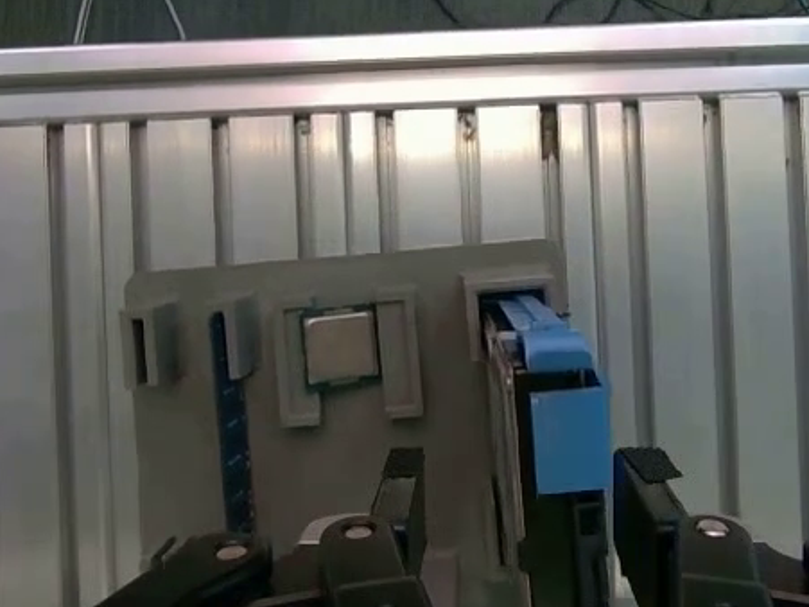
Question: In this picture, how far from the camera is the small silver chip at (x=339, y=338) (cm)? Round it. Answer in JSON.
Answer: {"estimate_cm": 32}

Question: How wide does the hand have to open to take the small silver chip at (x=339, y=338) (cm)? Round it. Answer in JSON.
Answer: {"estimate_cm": 3}

